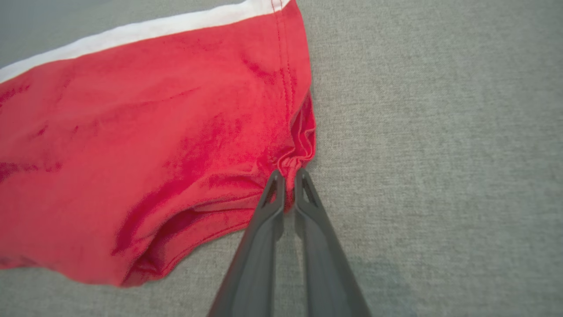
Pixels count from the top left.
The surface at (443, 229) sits 9.3 centimeters from the camera.
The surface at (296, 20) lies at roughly 14.0 centimeters from the camera.
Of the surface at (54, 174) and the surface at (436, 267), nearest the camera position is the surface at (436, 267).
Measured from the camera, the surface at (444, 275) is 8.7 centimeters away.
